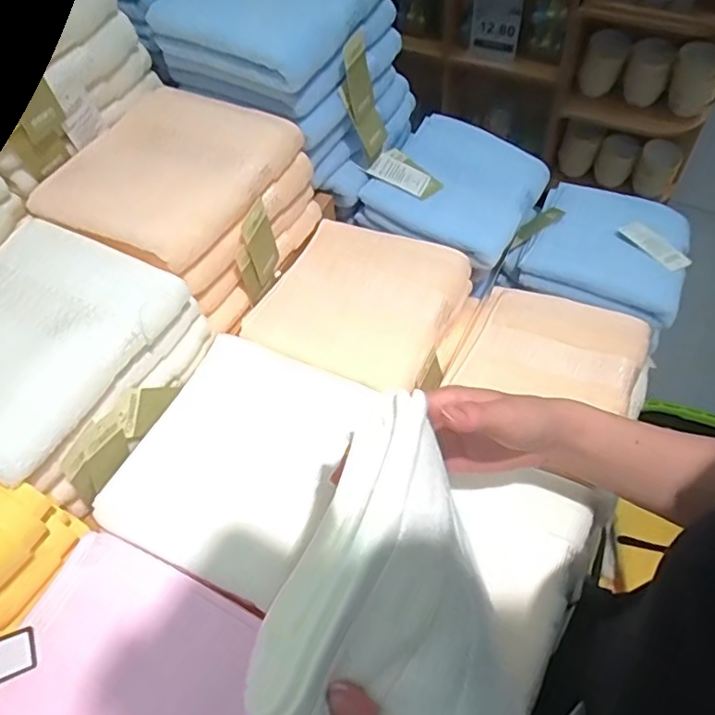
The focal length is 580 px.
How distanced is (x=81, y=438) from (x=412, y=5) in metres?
1.778

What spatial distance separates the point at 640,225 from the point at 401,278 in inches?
12.13

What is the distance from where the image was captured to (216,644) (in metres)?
0.371

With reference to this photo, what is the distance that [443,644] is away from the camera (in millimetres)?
266

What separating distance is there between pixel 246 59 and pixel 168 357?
0.266m

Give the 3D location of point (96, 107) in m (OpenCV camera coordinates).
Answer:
(-0.234, -0.224, 0.523)

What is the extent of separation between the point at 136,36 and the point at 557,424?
20.05 inches

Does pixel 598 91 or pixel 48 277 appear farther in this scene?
pixel 598 91

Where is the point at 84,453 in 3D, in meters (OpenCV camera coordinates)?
(-0.192, 0.067, 0.410)

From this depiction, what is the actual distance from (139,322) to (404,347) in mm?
223

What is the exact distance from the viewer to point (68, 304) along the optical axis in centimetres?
42.7

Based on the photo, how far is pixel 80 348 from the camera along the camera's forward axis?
401mm

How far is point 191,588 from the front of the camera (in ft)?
1.286

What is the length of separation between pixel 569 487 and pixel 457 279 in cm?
21.9

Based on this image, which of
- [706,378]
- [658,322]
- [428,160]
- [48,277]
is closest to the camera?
[48,277]

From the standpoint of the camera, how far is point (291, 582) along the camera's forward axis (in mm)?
241

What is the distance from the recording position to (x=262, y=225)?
523 mm

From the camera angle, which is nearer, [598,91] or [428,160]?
[428,160]

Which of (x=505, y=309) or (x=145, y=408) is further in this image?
(x=505, y=309)

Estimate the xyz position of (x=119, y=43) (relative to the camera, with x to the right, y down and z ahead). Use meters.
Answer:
(-0.218, -0.288, 0.536)

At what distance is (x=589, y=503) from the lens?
45.6cm

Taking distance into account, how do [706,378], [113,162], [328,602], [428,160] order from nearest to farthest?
[328,602]
[113,162]
[428,160]
[706,378]

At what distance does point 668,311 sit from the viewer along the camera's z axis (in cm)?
59.6
